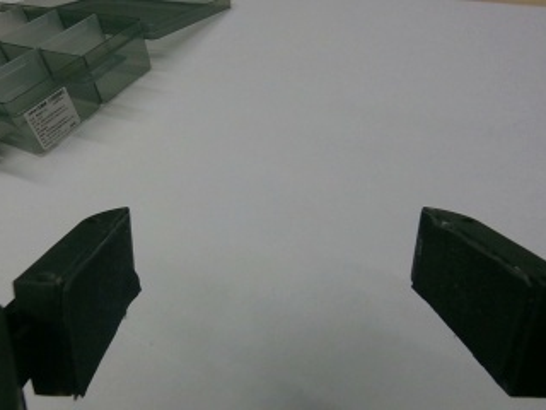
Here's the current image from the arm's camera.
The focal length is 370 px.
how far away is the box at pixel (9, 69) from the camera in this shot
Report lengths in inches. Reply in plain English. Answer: That's 9.5 inches.
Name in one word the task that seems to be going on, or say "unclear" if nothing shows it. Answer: Unclear
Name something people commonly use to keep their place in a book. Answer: A bookmark
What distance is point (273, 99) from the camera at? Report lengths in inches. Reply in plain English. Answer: I'd estimate 10.6 inches.
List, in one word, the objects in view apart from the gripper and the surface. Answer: Box
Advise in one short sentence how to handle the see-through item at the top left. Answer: Grip its outer wall gently and keep it level.
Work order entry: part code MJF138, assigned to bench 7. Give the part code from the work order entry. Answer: MJF138
